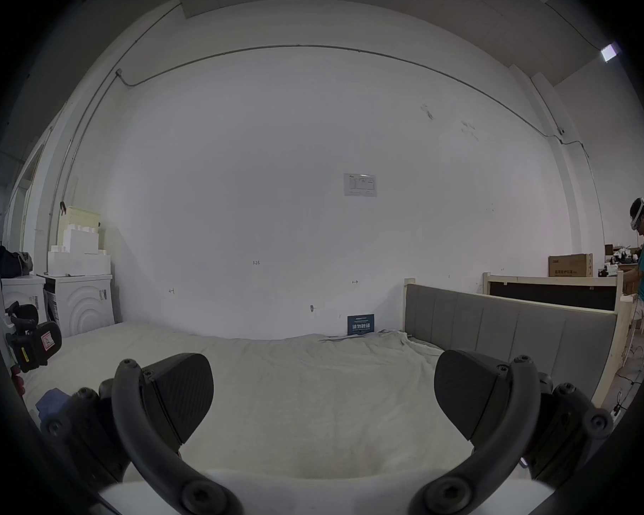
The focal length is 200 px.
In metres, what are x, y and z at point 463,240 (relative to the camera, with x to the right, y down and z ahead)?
(1.120, -0.128, 1.341)

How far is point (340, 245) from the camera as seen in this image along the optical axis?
4.110 feet

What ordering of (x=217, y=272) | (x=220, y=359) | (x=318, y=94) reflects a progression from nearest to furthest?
(x=220, y=359) → (x=217, y=272) → (x=318, y=94)

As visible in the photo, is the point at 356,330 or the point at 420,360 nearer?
the point at 420,360

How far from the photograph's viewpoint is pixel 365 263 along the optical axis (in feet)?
4.14

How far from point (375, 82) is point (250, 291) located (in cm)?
204.9

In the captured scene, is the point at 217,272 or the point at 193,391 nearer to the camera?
the point at 193,391

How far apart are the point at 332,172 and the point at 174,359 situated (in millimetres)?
1351

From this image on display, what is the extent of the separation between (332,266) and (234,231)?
657 mm

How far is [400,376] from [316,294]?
714 mm

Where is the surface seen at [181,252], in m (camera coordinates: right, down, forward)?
(-0.960, -0.032, 1.159)

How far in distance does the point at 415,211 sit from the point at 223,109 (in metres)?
1.70

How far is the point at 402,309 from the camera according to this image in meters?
1.27

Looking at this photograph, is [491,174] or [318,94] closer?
[318,94]

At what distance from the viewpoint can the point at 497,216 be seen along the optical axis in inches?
54.84

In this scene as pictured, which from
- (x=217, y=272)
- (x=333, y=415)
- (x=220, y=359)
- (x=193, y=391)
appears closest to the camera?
(x=193, y=391)

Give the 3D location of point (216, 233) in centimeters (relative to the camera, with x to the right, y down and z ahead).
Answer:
(-68.0, -15.1, 118.6)

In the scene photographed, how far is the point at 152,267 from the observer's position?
3.716 feet

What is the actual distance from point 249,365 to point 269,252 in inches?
26.41

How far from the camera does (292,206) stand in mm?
1234

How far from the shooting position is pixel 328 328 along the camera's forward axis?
1.22 meters

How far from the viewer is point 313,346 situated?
100.7 cm

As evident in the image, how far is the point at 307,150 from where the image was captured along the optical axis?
49.38 inches
